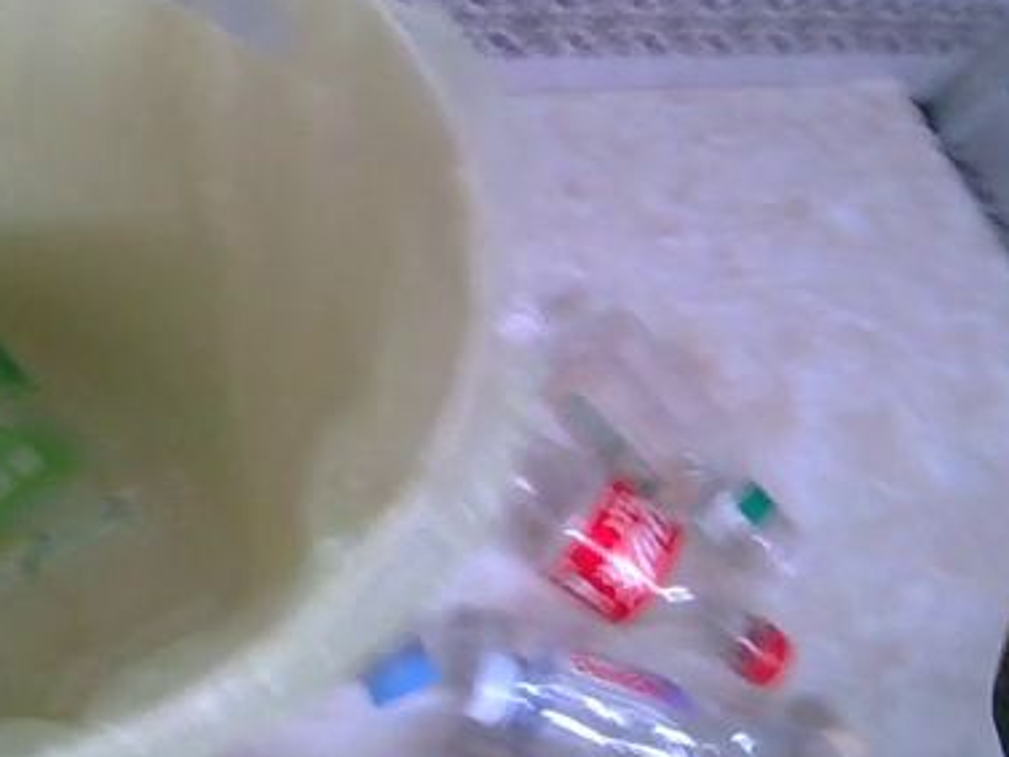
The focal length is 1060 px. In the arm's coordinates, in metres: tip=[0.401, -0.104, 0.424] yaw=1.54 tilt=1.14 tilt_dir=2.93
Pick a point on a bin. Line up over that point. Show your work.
Bin: at (298, 274)
Going straight down, the gripper lands: below the image
Error right in the image ≈ 0.014 m
Error up in the image ≈ 0.187 m
Image right, in the arm's axes = (cos(yaw), sin(yaw)) = (cos(1.54), sin(1.54)) = (0.031, 1.000)
Image up, in the arm's axes = (-sin(yaw), cos(yaw)) = (-1.000, 0.031)
Move = error right × image right + error up × image up = 0.014 × (0.031, 1.000) + 0.187 × (-1.000, 0.031) = (-0.187, 0.020) m
Target = tip + move = (0.401, -0.104) + (-0.187, 0.020) = (0.214, -0.084) m
Length of the move = √((-0.187)² + 0.020²) = 0.188 m
Lined up to begin with (within 0.02 m)? 0.188 ≥ 0.02, so no
